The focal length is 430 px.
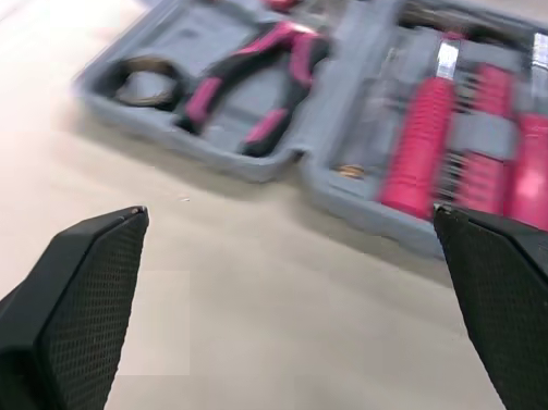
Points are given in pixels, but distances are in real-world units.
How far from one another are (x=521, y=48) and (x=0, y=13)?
354 millimetres

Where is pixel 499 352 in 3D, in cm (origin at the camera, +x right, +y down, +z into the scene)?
(4.0, 2.6, 7.7)

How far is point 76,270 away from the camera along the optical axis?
0.211 ft

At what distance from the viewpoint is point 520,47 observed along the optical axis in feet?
0.87

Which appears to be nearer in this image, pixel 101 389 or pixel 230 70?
pixel 101 389

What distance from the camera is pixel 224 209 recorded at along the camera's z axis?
7.78 inches

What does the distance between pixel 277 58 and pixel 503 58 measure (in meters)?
0.14

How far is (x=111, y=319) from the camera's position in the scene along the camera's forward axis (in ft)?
0.26

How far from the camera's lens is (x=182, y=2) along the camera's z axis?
264mm

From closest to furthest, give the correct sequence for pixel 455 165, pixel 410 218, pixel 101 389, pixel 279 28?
pixel 101 389
pixel 410 218
pixel 455 165
pixel 279 28

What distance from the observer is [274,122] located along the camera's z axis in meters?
0.21

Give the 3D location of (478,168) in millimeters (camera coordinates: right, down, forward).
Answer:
(96, -18, 202)

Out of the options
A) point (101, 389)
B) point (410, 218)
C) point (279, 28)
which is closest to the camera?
point (101, 389)

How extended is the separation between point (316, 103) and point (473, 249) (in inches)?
5.68

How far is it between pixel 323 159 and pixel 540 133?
0.365ft

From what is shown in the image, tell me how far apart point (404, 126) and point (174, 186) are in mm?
119

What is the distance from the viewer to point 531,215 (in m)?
0.18

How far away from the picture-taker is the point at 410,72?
239 mm

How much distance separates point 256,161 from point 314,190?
0.096 feet

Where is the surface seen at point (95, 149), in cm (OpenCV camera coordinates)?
(-9.3, -2.9, 21.6)

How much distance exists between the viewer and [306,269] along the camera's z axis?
0.602ft

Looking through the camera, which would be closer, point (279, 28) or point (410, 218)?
point (410, 218)

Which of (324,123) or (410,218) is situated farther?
(324,123)
